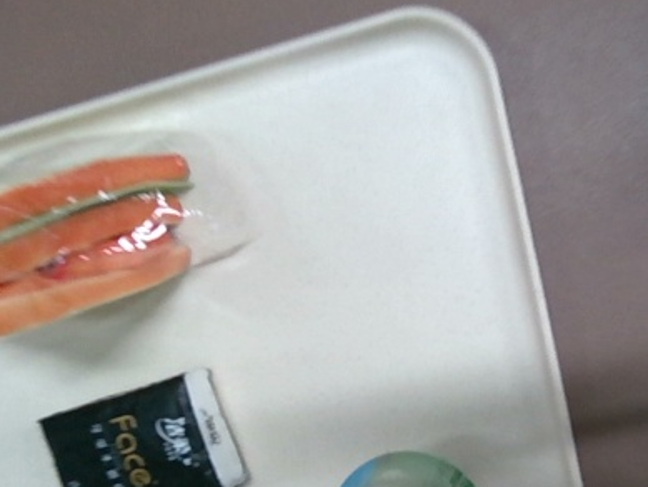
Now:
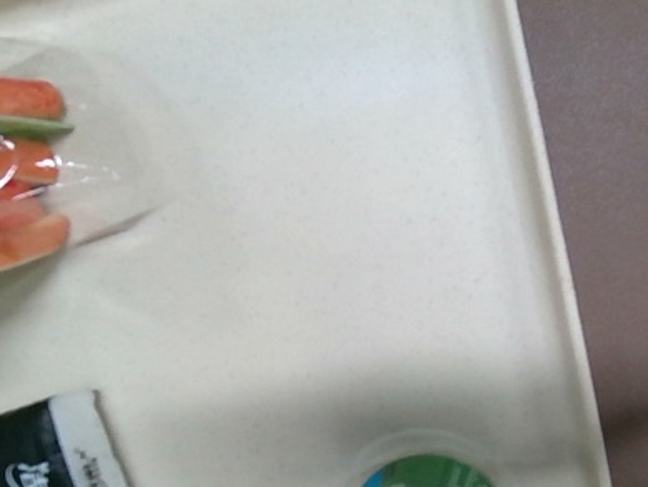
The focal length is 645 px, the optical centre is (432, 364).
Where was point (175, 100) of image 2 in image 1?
[266, 165]
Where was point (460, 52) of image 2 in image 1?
[465, 131]
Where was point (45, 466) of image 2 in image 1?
[182, 420]
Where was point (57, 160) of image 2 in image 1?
[183, 208]
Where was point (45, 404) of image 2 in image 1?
[181, 377]
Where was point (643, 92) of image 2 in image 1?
[595, 157]
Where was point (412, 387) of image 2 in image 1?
[432, 367]
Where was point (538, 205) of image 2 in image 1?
[520, 238]
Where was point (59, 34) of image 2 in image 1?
[185, 120]
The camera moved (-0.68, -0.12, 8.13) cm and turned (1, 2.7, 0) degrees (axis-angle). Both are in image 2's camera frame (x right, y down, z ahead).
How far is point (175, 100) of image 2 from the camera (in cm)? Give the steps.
In image 1: (266, 165)
Lens distortion: small
With the camera's turn undone = (266, 165) rotated by (-1, -2.7, 0) degrees = (234, 175)
Shift in y = 175 - 100 = 75 px
Pixels from centre = 175 - 364 = -189 px
Depth = (focal length * move down - pixels from centre * move ahead) / shift = (645 * (-0.12) - (-189) * 8.13) / 75 = (-77.4 - (-1536.57)) / 75 = 1459.17 / 75 = 19.5 cm
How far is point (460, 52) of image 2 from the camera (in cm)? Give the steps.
In image 1: (465, 131)
Lens distortion: small
With the camera's turn undone = (465, 131) rotated by (-1, -2.7, 0) degrees = (434, 144)
Shift in y = 144 - 52 = 92 px
Pixels from centre = 144 - 364 = -220 px
Depth = (focal length * move down - pixels from centre * move ahead) / shift = (645 * (-0.12) - (-220) * 8.13) / 92 = (-77.4 - (-1788.6)) / 92 = 1711.2 / 92 = 18.6 cm
